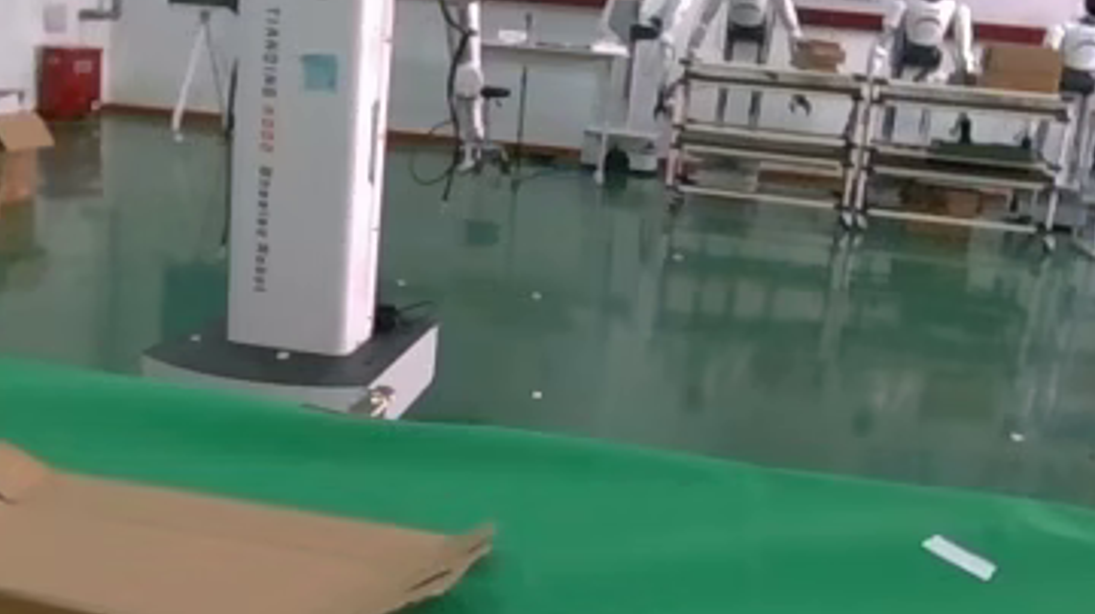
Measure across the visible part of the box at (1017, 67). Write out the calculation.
Physical span ≈ 35.1 cm
Edge pixels: (984, 64), (1060, 72)
Span in pixels = √((1060 − 984)² + (72 − 64)²) = 76 px
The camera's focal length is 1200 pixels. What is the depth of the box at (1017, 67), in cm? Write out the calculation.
Distance from the camera = focal length × physical span / span in pixels = 1200 × 35.1 / 76 = 554.2 cm
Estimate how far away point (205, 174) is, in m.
5.873
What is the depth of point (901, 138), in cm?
595.6
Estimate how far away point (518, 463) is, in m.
0.764
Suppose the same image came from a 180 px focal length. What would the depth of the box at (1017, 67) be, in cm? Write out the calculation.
Distance from the camera = focal length × physical span / span in pixels = 180 × 35.1 / 76 = 83.1 cm
